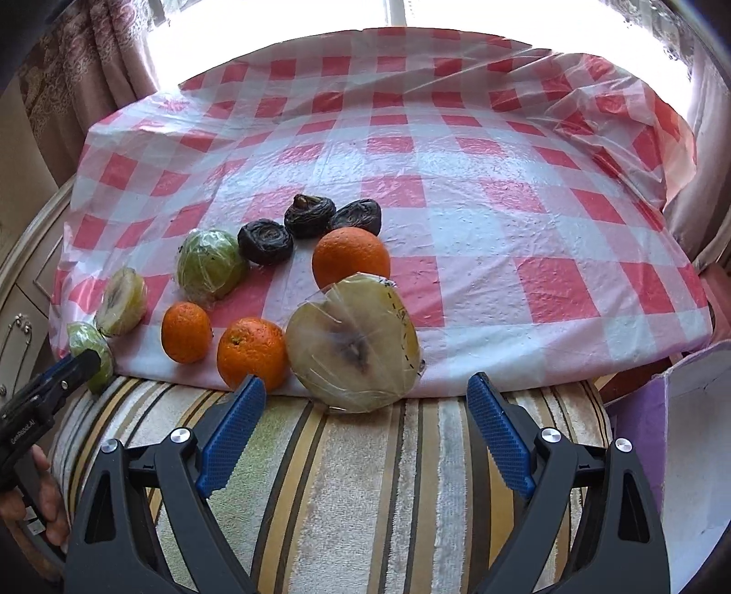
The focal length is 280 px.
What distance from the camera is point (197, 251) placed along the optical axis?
0.169 metres

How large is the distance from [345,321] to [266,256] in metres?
0.093

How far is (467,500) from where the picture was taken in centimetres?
8.8

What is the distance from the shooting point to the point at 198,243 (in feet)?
0.562

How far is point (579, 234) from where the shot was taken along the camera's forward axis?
18.9 cm

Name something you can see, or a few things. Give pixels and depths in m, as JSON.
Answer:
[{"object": "oranges", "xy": [351, 256], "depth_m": 0.140}, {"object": "striped cushion", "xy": [356, 479], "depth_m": 0.098}]

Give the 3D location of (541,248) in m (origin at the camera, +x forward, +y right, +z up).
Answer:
(0.183, 0.133, 0.042)

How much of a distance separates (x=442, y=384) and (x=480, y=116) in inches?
17.81

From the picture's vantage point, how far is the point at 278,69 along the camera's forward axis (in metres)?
0.418

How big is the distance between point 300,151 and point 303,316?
11.17 inches

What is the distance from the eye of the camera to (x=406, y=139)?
31.1cm

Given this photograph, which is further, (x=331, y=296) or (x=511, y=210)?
(x=511, y=210)

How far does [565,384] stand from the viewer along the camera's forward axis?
0.137 metres

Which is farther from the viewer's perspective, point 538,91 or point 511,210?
point 538,91

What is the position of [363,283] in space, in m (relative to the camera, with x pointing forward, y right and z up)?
(0.127, -0.002, 0.009)

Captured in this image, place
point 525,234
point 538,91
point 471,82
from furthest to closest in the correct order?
point 471,82 → point 538,91 → point 525,234

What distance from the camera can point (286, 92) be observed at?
1.408ft

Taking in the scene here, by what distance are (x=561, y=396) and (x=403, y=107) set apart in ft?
1.619
